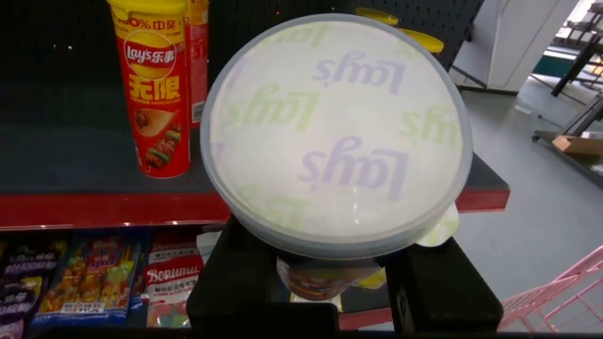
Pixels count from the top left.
1. Judging from the image, how far is the spot at (68, 252) from the spot at (148, 267)? [cm]
18.3cm
2. Which of these two is further from the camera: the spot at (93, 27), the spot at (181, 300)?
The spot at (181, 300)
3. Out of the spot at (105, 57) and the spot at (68, 252), which is closer in?
The spot at (105, 57)
4. Distance, the spot at (93, 27) to the spot at (490, 271)? [cm]
194.7cm
5. Can you tell me which is farther away, the spot at (148, 267) or the spot at (490, 271)?
The spot at (490, 271)
